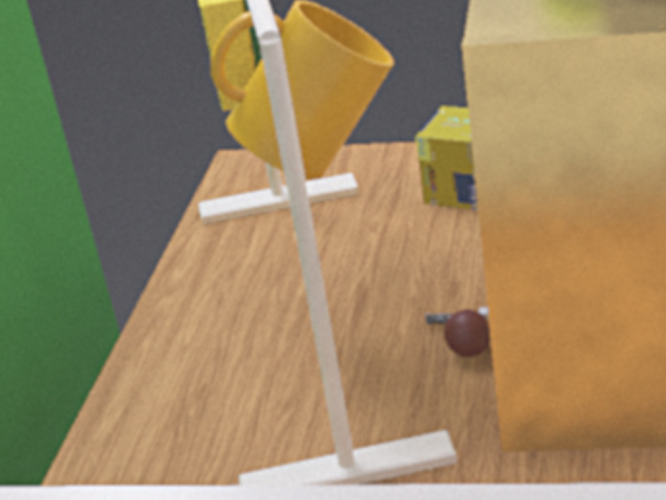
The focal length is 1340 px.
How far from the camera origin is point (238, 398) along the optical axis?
3.622ft

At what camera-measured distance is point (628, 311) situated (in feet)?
3.00

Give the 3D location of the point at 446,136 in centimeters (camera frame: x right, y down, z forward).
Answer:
(11.0, -11.0, 129.5)

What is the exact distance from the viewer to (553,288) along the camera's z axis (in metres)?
0.92

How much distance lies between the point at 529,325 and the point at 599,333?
0.05 metres

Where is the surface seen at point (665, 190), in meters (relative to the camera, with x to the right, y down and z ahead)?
(0.216, -0.039, 0.864)

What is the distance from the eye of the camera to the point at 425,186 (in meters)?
1.33

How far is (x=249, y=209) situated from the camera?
1368mm

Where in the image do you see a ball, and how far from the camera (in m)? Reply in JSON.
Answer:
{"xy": [468, 333], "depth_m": 1.082}

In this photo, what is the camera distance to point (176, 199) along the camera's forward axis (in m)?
2.93

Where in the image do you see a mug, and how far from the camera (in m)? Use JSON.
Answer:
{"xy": [313, 80], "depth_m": 0.972}

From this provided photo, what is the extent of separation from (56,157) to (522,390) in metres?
0.75

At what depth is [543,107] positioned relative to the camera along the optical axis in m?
0.85

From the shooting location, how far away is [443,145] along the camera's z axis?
4.250 ft

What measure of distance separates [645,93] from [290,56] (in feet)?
0.89
